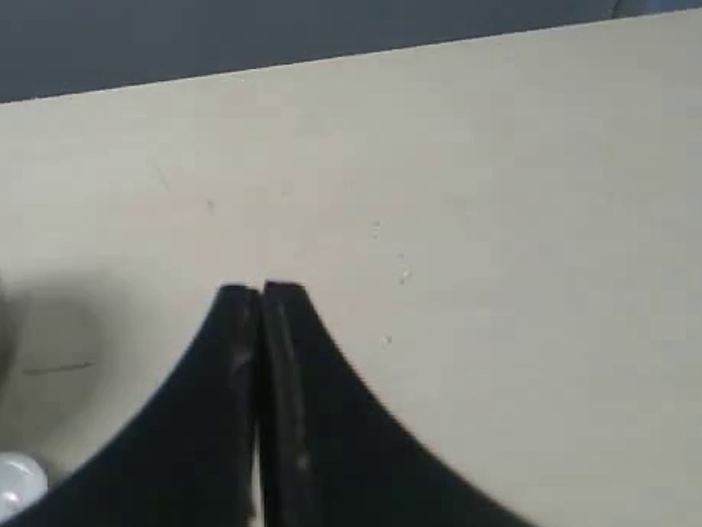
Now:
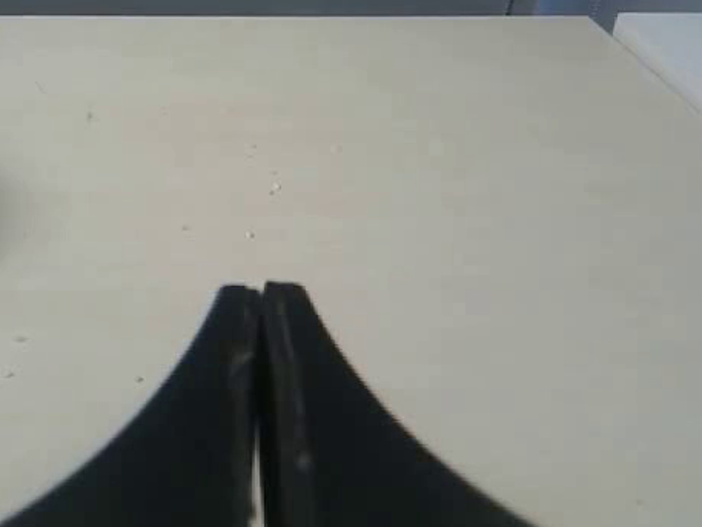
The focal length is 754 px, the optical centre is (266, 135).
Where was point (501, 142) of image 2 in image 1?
[638, 206]
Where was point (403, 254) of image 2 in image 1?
[547, 361]
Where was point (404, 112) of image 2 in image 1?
[528, 177]
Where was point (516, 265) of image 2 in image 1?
[672, 366]
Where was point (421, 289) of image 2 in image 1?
[572, 405]
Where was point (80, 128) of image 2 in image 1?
[203, 227]
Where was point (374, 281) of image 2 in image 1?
[520, 398]
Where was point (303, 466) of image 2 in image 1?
on the gripper
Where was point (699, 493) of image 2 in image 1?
out of view
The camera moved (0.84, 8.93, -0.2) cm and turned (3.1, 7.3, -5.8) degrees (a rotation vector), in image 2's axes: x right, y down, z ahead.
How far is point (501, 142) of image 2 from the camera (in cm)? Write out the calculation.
In image 1: (638, 206)
Lens distortion: small
With the camera's turn undone = (638, 206) rotated by (-3.1, -7.3, 5.8) degrees = (517, 274)
Shift in y = 274 - 142 = 132 px
Pixels from centre = 274 - 135 = 139 px
Depth = (focal length * move down - pixels from centre * move ahead) / shift = (754 * 8.93 - 139 * (-0.2)) / 132 = (6733.22 - (-27.8)) / 132 = 6761.02 / 132 = 51.2 cm
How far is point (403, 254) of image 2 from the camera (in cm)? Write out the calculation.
In image 1: (547, 361)
Lens distortion: small
With the camera's turn undone = (547, 361) rotated by (-3.1, -7.3, 5.8) degrees = (421, 419)
Shift in y = 419 - 254 = 165 px
Pixels from centre = 419 - 135 = 284 px
Depth = (focal length * move down - pixels from centre * move ahead) / shift = (754 * 8.93 - 284 * (-0.2)) / 165 = (6733.22 - (-56.8)) / 165 = 6790.02 / 165 = 41.2 cm
